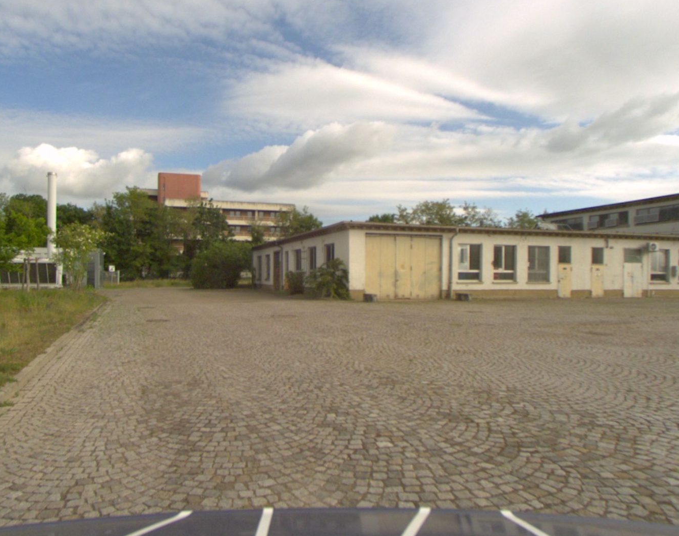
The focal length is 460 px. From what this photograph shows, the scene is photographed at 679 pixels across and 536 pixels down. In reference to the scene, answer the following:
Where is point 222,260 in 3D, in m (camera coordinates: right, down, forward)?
(-10.91, -0.69, 41.10)

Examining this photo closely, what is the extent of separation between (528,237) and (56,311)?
26242 millimetres

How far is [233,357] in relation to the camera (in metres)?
8.90

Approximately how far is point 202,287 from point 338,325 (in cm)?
2993

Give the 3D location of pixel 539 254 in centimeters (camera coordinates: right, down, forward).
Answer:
(1183, -76, 3067)

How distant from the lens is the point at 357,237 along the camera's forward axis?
25.7 m

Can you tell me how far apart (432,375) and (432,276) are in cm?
2039

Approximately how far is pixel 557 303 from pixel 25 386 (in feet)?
87.0

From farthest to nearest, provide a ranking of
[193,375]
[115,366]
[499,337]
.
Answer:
[499,337], [115,366], [193,375]

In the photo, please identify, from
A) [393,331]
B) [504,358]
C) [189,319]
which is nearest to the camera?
[504,358]

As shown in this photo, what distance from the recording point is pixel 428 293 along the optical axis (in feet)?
90.6

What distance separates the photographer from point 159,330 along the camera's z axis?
12665 millimetres

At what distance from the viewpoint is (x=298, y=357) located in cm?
915

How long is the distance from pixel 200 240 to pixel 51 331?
67.0m

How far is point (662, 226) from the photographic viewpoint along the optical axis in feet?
126

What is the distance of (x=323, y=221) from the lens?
77.6 m

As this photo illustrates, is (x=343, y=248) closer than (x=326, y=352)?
No

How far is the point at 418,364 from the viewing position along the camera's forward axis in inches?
335

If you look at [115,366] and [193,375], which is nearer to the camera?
[193,375]

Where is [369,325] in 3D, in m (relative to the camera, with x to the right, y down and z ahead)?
(0.79, 1.77, 14.67)

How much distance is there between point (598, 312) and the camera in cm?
2201

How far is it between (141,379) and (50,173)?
1466 inches
